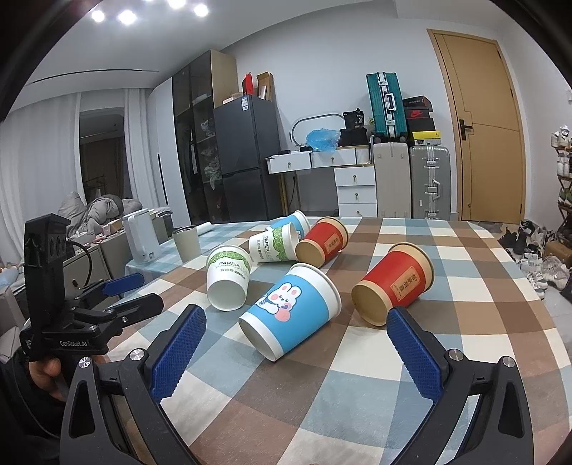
What is the depth value of pixel <367, 200>? Tell me briefly.
1.82 metres from the camera.
In this picture, how far from the camera is pixel <269, 117>? Tell me briefly.
Roughly 2.30 metres.
At what distance from the camera does pixel <329, 191> appear? Answer in a sentence.
The camera is 2.45 metres from pixel <329, 191>.
distance from camera to pixel <418, 220>? Tell me briefly.
0.58 metres or so.
what is distance of pixel <266, 306> to the camera
Answer in a sentence.
It's roughly 0.20 metres from the lens.
Of pixel <294, 169> and pixel <450, 280>, which one is farther from the camera? Answer in a sentence.
Pixel <294, 169> is the more distant one.
What's the distance between pixel <329, 191> and pixel <266, 306>? Answer in a sentence.
The distance is about 2.39 metres.
